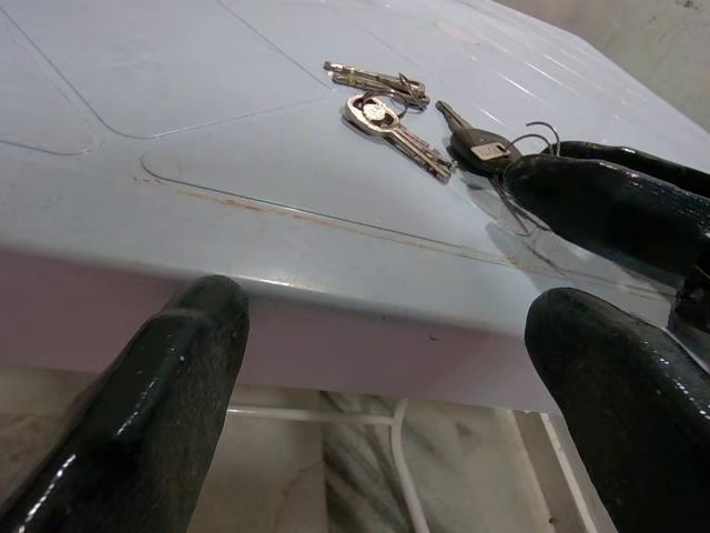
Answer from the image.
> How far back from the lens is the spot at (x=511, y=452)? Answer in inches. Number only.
38.1
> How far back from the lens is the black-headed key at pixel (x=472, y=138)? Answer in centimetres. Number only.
21.0
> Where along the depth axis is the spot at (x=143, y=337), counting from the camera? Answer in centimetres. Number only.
7.0
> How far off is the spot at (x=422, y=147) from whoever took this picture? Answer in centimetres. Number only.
19.6
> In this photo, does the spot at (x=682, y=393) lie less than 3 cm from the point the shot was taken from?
No
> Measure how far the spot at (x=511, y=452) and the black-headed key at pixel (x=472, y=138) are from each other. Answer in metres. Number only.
0.923
